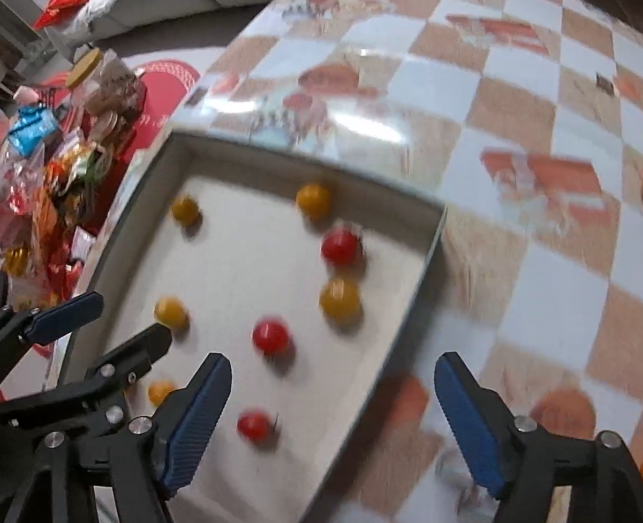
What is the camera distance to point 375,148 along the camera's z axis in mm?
213

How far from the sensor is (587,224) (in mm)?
163

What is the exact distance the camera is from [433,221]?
169 mm

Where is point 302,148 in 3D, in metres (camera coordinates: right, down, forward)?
(-0.014, -0.082, 0.228)

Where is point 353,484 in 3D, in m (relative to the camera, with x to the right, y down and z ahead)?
(0.017, 0.129, 0.158)

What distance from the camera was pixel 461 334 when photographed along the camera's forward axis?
16.8cm

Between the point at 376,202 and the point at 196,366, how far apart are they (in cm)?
15.2

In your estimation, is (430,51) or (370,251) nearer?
(370,251)

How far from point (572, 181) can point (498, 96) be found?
8.6 cm

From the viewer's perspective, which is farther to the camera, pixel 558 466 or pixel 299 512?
pixel 299 512

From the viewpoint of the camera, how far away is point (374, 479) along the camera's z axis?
15.7 cm

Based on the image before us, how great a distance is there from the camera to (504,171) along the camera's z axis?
18.7 centimetres

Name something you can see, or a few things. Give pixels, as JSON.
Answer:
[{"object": "shallow white tray", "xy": [415, 271]}]

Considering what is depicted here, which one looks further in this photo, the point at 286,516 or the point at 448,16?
the point at 448,16

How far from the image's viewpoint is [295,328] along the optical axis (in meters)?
0.189

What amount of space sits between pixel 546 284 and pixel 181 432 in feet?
0.639

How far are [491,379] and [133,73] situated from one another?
34.01 inches

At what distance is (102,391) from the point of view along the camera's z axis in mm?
104
